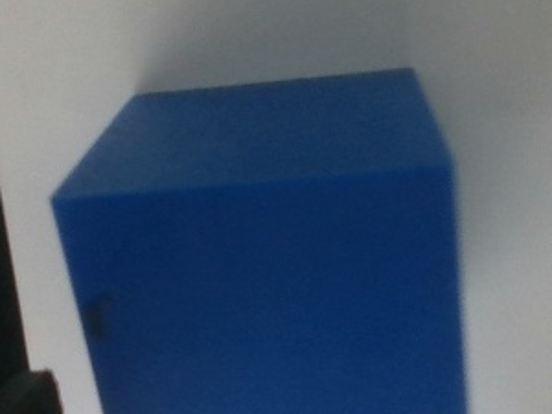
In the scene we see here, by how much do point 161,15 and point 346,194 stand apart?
0.08 metres

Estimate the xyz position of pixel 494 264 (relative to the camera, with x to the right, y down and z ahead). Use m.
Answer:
(0.045, 0.012, 0.172)

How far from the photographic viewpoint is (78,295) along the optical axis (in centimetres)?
10.8

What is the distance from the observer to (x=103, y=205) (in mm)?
105

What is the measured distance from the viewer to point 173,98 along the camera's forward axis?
162 millimetres

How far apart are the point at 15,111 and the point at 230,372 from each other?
89 mm

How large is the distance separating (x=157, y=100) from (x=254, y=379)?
0.240ft

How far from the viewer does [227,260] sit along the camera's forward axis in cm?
10.3

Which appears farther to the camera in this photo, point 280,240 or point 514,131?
point 514,131

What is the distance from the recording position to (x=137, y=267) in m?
0.10

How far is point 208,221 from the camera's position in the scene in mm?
103

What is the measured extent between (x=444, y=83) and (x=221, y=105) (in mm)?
44

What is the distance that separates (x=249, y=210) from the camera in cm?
10.2

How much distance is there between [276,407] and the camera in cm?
11.0

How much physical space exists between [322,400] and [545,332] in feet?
0.28

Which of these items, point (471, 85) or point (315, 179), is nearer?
point (315, 179)

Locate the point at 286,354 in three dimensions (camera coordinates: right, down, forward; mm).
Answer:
(1, 19, 107)

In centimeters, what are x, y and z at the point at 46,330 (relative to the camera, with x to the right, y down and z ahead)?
(-5.1, 2.7, 18.6)

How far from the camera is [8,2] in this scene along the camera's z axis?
0.537 ft

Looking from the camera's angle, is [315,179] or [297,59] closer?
[315,179]
